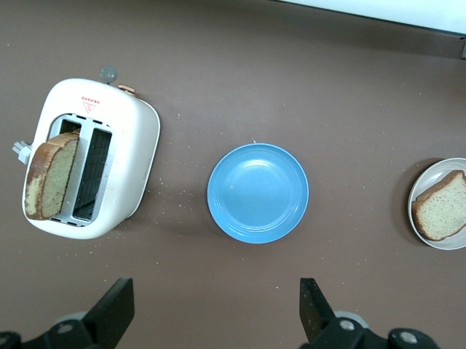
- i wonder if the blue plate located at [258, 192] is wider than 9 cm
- yes
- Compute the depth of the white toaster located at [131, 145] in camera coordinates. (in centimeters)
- 38.8 cm
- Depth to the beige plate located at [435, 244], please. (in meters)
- 0.601 m
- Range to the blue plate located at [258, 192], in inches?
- 22.2 in
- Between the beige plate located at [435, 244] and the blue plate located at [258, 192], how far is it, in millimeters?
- 403 mm
